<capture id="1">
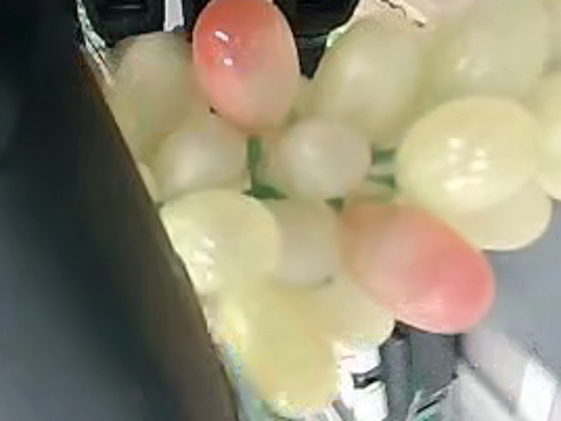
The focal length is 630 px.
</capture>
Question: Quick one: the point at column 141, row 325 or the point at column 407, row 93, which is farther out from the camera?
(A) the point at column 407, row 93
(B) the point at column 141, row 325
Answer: A

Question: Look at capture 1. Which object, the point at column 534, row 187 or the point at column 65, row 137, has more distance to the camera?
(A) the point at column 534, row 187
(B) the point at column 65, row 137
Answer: A

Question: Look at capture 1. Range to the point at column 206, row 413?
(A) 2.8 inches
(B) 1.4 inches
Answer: A

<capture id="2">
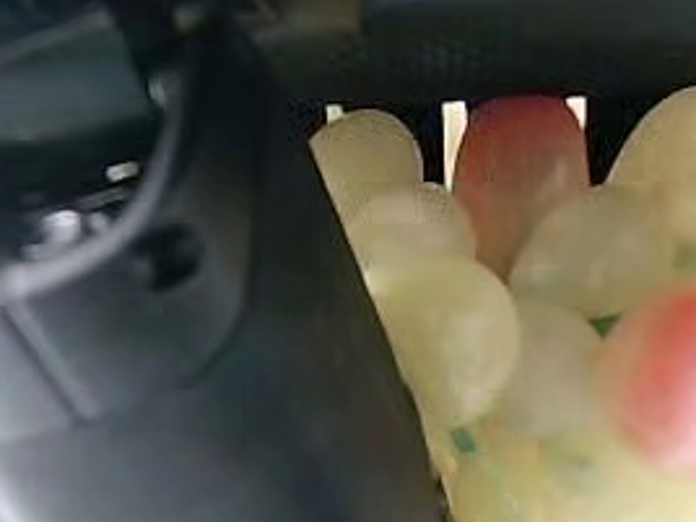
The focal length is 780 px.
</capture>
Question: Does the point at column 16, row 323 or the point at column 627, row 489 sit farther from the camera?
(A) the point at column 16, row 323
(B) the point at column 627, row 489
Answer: B

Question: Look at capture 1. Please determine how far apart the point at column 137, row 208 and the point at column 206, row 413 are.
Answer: 1.0 inches

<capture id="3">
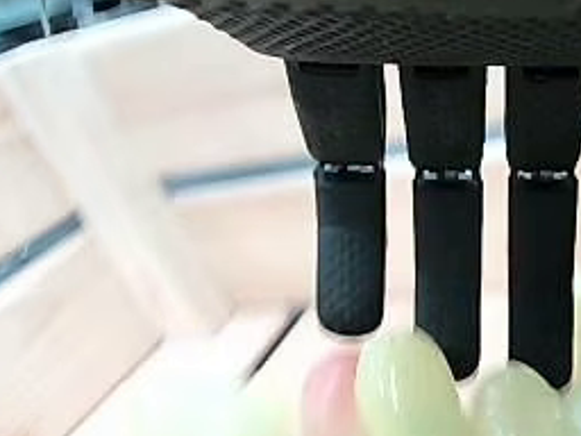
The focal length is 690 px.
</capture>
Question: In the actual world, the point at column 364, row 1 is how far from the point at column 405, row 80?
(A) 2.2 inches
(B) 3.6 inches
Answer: A

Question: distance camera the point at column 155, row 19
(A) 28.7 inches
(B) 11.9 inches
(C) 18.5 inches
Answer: B

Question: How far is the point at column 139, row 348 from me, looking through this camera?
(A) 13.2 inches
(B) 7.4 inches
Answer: A

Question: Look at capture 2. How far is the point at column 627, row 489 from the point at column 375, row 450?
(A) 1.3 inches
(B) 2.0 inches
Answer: A

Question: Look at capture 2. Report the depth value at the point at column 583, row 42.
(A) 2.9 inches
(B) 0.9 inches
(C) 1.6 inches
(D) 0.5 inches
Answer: A

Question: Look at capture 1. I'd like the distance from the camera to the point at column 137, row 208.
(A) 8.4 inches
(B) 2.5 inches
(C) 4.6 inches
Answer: B

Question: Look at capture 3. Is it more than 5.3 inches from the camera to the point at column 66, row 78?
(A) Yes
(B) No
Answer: A

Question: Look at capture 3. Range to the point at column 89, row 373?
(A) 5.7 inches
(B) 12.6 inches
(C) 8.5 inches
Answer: B

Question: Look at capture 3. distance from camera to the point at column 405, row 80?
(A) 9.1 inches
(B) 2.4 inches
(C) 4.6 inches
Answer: C

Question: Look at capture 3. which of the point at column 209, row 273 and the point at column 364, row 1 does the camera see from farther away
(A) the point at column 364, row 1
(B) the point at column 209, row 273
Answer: B

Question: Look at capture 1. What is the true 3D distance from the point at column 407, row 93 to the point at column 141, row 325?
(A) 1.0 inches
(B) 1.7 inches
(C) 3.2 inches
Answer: C

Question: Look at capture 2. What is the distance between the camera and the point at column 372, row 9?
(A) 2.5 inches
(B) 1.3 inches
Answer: A

